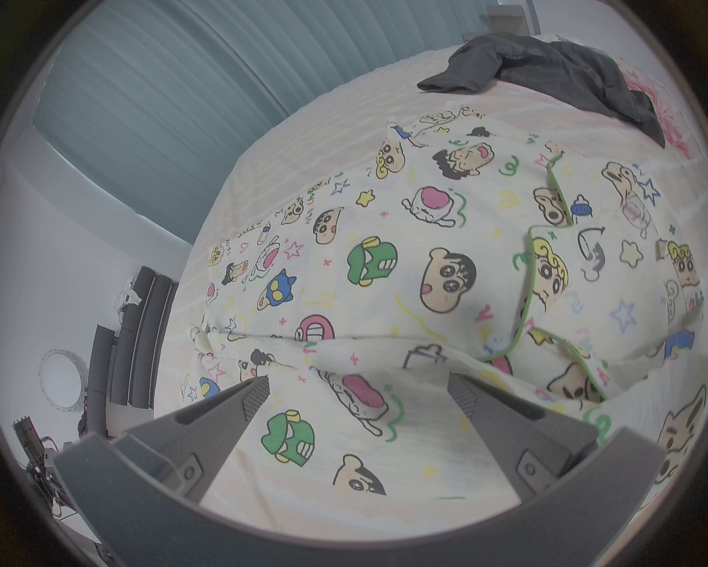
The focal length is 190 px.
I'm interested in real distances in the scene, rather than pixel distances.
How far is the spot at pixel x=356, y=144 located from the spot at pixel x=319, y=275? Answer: I'd say 24.7 centimeters.
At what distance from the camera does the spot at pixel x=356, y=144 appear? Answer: The spot at pixel x=356, y=144 sits about 27.8 centimeters away.
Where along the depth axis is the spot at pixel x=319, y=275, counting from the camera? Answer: Depth: 18.7 centimeters.
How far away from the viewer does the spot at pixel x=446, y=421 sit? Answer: About 8.4 centimeters from the camera.
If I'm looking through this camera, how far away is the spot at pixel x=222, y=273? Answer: About 29.6 centimeters from the camera.
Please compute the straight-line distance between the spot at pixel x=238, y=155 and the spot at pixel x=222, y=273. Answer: About 138.7 centimeters.
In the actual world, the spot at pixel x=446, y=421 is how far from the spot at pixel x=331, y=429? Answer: Around 7.8 centimeters.
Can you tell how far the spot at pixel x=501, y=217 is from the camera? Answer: 12.2 centimeters.
